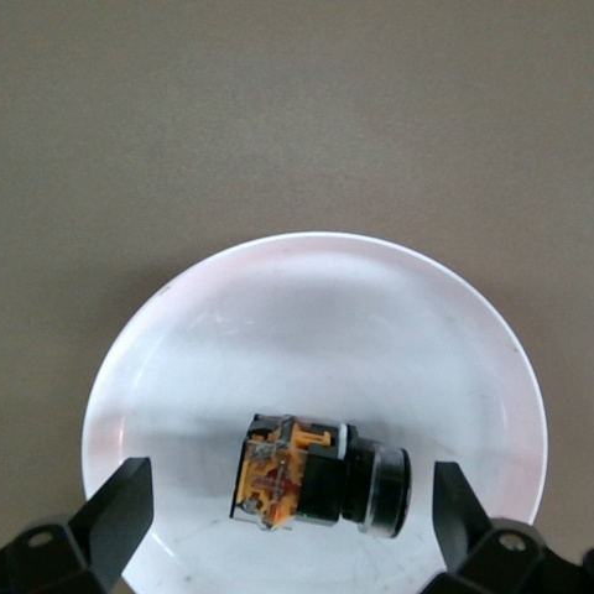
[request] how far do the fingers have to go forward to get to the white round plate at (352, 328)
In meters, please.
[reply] 0.041 m along the approach axis.
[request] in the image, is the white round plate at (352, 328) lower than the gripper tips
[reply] No.
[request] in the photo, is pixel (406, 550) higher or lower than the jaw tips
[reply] In the photo, pixel (406, 550) appears lower than the jaw tips.
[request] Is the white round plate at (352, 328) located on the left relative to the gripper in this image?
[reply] No
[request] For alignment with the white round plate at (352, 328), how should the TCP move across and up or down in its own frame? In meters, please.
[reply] The gripper should go 0.021 m to the right and 0.043 m up.
